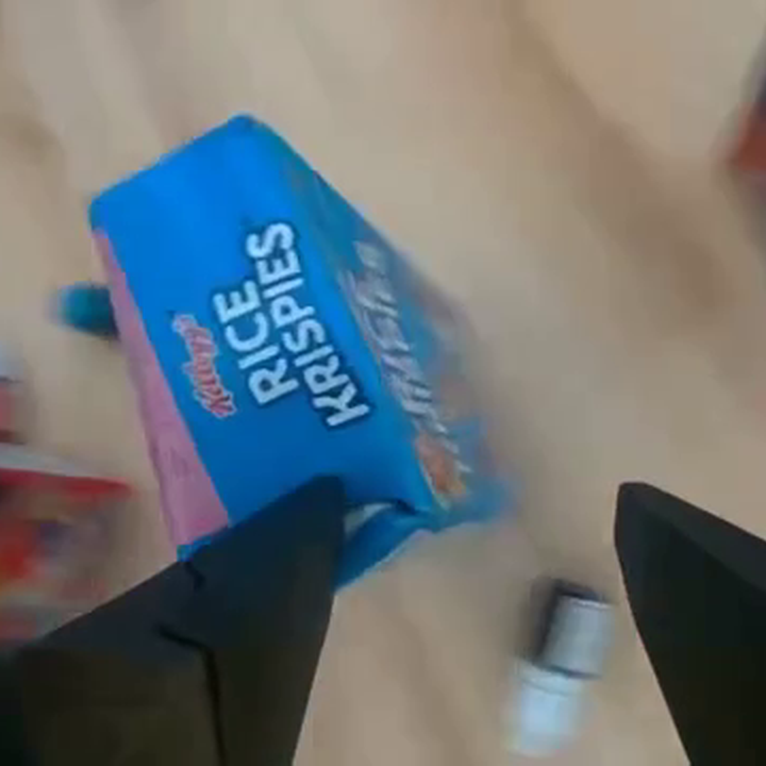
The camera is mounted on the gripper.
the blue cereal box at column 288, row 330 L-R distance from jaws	left by 32 millimetres
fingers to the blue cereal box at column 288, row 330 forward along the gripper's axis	7 millimetres
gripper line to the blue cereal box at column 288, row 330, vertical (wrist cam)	up by 26 millimetres
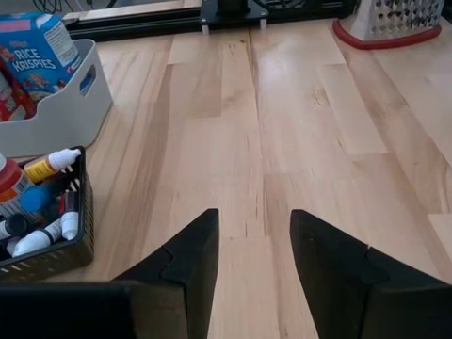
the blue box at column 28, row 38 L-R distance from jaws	left by 222 millimetres
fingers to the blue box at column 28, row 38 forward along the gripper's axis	251 millimetres
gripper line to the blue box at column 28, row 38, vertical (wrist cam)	up by 80 millimetres
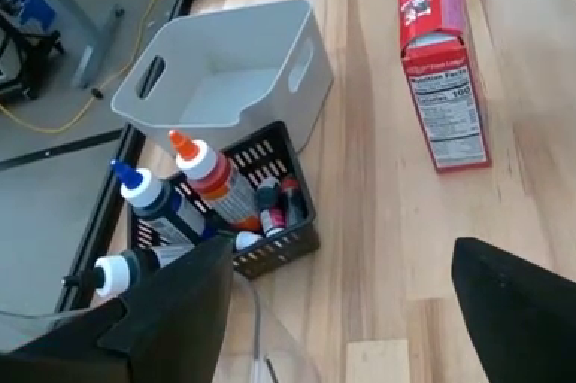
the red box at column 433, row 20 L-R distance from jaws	right by 66 millimetres
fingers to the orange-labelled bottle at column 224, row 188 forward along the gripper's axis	246 millimetres
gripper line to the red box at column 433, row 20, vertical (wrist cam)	up by 46 millimetres
